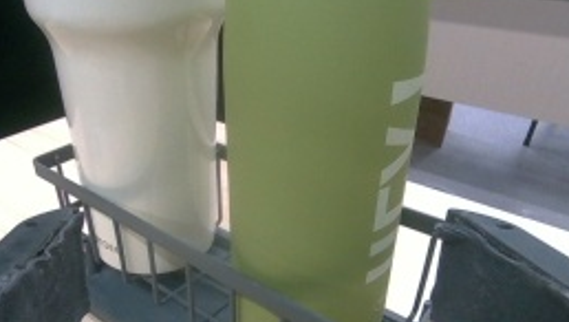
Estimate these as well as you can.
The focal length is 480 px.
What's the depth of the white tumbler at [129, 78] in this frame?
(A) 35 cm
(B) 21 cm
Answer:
B
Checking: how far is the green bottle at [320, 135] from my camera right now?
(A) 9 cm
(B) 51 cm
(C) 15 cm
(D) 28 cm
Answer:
C
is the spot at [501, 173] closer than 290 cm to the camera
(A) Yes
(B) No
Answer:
A
